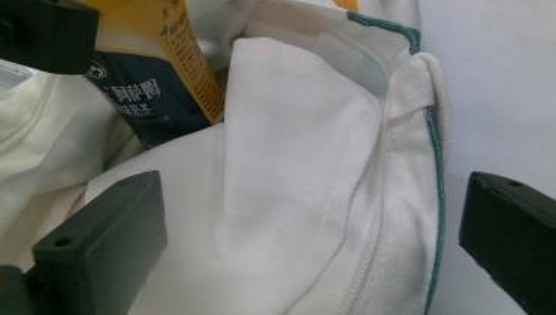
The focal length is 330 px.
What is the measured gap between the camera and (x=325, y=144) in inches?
5.68

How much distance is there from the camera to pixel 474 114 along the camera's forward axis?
0.198 meters

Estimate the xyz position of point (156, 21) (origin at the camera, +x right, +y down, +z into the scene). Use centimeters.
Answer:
(-4.5, -5.0, 12.0)

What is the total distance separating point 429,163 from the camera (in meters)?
0.133

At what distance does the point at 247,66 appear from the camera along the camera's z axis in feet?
0.529

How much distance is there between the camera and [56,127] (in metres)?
0.205

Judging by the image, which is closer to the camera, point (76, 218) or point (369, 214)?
point (76, 218)

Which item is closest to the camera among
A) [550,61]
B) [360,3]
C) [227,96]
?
[227,96]

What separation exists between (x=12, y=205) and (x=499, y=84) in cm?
28.2

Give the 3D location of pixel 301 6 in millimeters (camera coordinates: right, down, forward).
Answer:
(12, -79, 170)

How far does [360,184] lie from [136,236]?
0.086 metres

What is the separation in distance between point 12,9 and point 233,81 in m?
0.087

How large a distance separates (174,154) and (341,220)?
8.5cm

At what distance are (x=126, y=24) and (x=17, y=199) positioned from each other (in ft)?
0.346

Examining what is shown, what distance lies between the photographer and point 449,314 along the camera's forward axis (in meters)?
0.144

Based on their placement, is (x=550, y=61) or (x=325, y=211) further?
(x=550, y=61)

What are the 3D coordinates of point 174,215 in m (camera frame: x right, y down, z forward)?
(-0.045, 0.026, 0.143)

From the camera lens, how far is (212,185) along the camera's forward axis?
0.497 feet

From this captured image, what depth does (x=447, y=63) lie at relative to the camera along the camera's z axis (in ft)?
0.731

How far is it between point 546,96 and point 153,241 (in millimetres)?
233

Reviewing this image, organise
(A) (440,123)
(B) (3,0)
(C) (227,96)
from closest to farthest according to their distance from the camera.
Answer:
(B) (3,0) < (A) (440,123) < (C) (227,96)

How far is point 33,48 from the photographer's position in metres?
0.102

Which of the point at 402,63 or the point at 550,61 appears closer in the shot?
the point at 402,63
